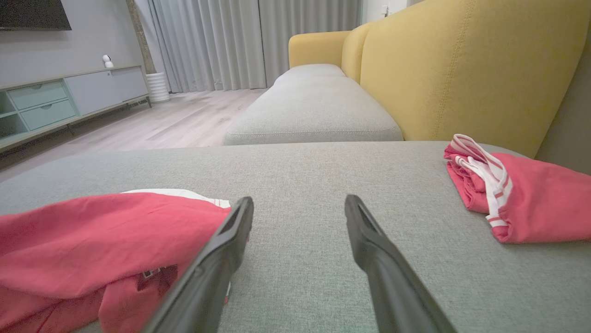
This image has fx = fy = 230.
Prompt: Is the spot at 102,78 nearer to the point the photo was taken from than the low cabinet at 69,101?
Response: No.

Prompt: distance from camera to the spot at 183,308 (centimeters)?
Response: Approx. 5.8 cm.

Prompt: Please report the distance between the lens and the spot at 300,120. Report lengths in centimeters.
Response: Approx. 69.6 cm.

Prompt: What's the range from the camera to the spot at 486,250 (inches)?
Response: Approx. 8.2 in.

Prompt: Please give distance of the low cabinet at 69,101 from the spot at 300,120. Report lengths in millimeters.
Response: Approx. 2321 mm.

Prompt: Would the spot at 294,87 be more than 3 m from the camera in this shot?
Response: No.

